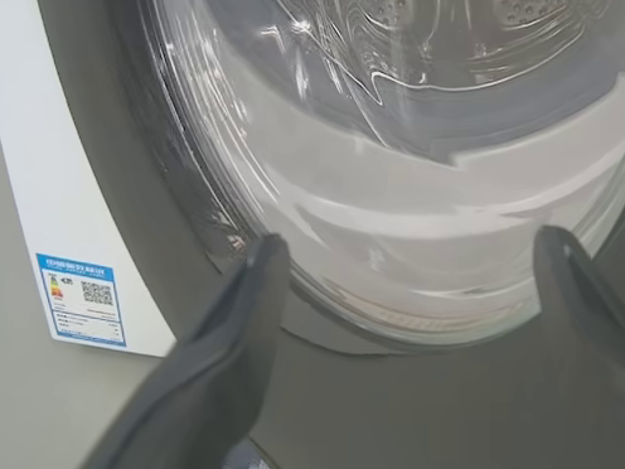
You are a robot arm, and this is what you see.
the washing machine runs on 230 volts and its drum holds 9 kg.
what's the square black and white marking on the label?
a qr code
What's the depth of the spot at x=20, y=315 in this frame? Answer in a sentence.
It's about 0.684 m away.
Give me the depth of the spot at x=15, y=231. Tell me briefly.
Approximately 0.767 m.
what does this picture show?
a close view of a front-loading washing machine's round glass door, with two dark gripper fingers in front of it and a label on the machine's white front.
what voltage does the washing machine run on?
it runs on 230 volts.
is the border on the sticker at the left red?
no, it's blue
